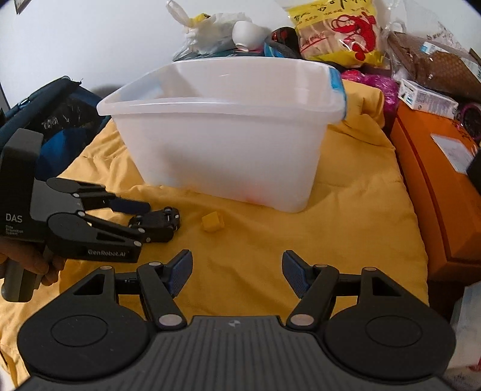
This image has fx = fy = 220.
Seen from the camera, the car lies at a depth of 10 inches.
Of the dark blue bag and the small yellow block, the camera is farther from the dark blue bag.
The image puts the bin at a depth of 9 inches.
For the small yellow block, the width is 1 inch.
